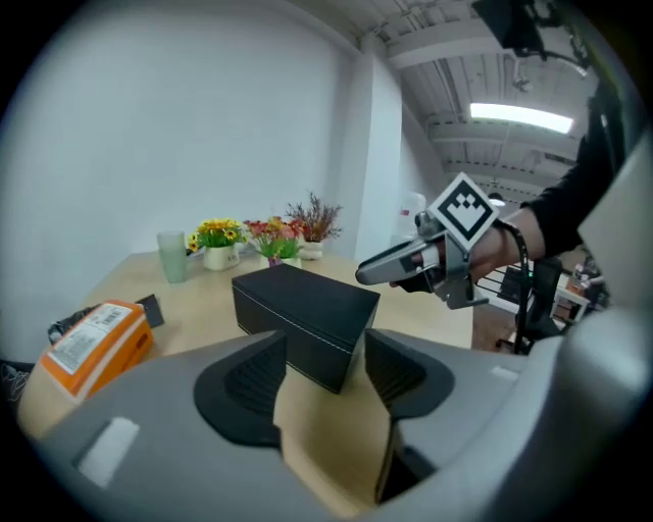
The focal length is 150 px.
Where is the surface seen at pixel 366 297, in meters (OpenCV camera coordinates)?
(0.060, 0.057, 0.223)

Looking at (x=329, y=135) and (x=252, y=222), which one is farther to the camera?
(x=329, y=135)

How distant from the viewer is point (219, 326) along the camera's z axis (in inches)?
9.14

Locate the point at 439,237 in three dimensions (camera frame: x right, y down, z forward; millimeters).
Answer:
(128, -25, 151)

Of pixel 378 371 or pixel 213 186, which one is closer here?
pixel 378 371

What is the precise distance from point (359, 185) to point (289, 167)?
49.7cm

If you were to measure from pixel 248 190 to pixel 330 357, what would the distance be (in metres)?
0.89

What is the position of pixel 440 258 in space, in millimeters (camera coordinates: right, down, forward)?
(136, -1, 159)

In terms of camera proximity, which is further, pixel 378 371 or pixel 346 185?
pixel 346 185

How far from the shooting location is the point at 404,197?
142.6cm

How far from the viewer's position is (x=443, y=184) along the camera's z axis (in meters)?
3.12

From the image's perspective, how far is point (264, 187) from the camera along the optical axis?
2.663 feet

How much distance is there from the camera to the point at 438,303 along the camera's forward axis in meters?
0.40

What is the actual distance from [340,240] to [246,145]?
35.43 inches

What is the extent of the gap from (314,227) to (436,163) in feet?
11.82

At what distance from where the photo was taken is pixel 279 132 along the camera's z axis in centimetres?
74.4

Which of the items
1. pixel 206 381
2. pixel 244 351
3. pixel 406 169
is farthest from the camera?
pixel 406 169

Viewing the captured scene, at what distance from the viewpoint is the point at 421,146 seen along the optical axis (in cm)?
198.3

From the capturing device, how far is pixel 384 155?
1.03 m

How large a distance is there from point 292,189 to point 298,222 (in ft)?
2.06

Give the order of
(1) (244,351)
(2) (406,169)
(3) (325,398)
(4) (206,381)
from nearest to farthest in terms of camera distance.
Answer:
1. (4) (206,381)
2. (1) (244,351)
3. (3) (325,398)
4. (2) (406,169)

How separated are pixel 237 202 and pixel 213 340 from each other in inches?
29.91

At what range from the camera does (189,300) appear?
0.28 m
